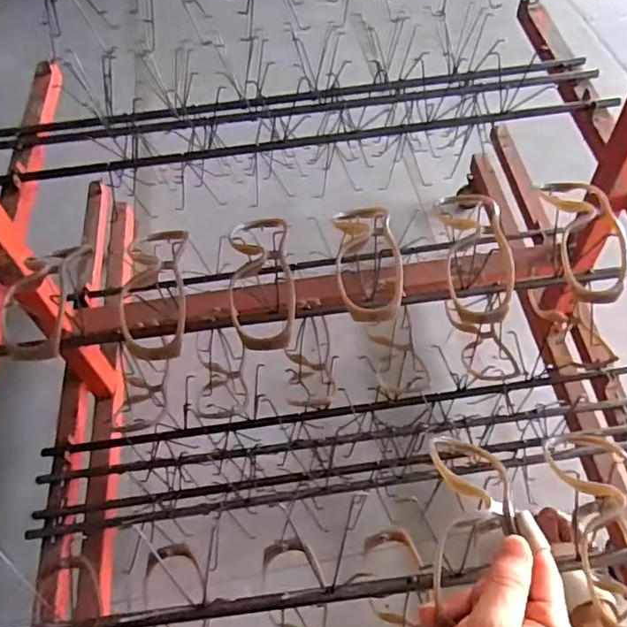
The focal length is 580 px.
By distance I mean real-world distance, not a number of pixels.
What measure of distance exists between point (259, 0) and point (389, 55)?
0.548 ft

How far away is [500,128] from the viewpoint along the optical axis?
99.5 cm

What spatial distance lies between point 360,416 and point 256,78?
45.0 cm

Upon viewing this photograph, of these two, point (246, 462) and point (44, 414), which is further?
point (44, 414)

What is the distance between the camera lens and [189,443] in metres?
0.797

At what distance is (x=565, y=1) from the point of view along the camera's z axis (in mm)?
1470

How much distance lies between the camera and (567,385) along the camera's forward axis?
80.1 cm

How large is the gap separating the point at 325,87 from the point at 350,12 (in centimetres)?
8.8

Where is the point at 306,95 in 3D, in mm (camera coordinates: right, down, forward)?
(-9, -270, 719)

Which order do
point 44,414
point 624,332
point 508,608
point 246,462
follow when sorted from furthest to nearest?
point 624,332
point 44,414
point 246,462
point 508,608

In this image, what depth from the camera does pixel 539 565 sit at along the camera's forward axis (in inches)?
13.46

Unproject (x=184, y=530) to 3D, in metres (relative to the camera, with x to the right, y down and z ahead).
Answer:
(-0.167, 0.281, 0.749)

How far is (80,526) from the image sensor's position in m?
0.727

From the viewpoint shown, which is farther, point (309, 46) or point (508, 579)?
point (309, 46)

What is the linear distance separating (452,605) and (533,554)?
58 mm

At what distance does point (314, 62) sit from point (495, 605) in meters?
0.616

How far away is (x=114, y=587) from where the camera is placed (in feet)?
2.379

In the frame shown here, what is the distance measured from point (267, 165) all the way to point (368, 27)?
0.209 metres

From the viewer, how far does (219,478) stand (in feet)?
2.542

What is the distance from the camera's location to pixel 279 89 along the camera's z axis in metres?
0.707

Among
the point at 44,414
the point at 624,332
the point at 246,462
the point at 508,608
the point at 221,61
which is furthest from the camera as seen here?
the point at 624,332

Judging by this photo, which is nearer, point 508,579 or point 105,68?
point 508,579

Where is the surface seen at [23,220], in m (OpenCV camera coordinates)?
(-0.344, -0.110, 0.690)
